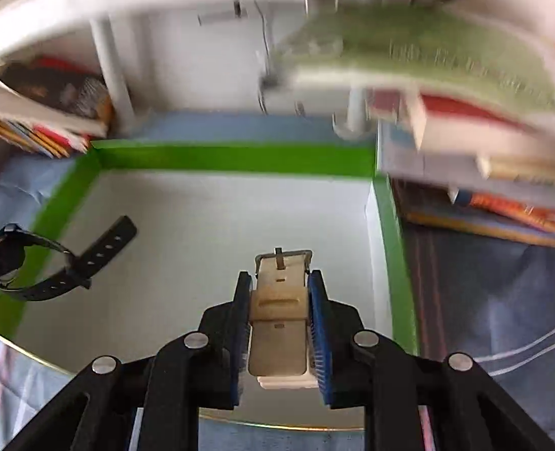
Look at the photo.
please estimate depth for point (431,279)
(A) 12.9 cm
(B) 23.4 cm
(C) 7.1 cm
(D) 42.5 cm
(B) 23.4 cm
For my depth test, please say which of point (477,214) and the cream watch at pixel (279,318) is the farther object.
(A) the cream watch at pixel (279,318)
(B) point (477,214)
(B) point (477,214)
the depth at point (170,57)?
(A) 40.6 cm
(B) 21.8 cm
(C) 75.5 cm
(A) 40.6 cm
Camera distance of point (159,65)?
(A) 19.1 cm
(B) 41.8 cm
(B) 41.8 cm
